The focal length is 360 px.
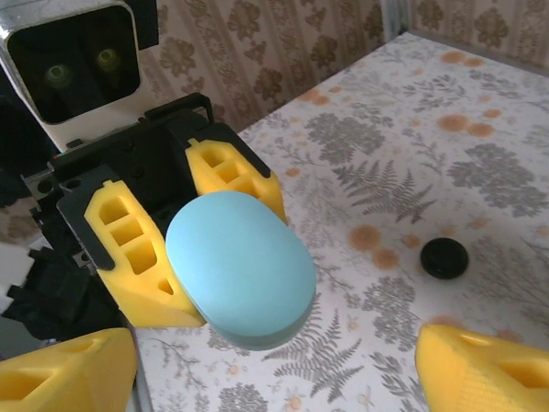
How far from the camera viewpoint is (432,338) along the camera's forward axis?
0.273 ft

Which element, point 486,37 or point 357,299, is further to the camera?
point 486,37

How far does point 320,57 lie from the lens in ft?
2.555

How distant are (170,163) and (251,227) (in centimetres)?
7.9

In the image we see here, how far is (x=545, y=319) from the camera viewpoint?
33.9cm

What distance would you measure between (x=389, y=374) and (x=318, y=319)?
0.307 ft

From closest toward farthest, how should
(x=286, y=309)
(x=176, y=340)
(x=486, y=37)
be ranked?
(x=286, y=309) < (x=176, y=340) < (x=486, y=37)

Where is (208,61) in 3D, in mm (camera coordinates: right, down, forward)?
(-125, -274, 676)

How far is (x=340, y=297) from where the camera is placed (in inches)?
16.53

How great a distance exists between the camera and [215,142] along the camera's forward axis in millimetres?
164

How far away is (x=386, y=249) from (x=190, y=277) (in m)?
0.366

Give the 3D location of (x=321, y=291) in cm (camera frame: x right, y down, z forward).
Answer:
(5.6, 10.2, 43.3)

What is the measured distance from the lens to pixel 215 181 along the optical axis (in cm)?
15.3

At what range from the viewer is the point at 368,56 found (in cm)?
73.4

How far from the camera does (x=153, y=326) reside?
0.131 meters

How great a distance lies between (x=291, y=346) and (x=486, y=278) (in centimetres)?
22.1

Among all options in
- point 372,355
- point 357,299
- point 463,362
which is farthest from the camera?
point 357,299

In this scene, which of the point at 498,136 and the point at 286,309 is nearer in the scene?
the point at 286,309

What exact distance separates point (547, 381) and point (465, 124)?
1.769 feet

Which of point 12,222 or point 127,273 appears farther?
point 12,222

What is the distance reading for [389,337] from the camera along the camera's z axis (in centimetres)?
37.3

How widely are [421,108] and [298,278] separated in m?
0.551

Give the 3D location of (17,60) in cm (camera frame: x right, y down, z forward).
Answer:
(-7.9, -4.5, 10.9)
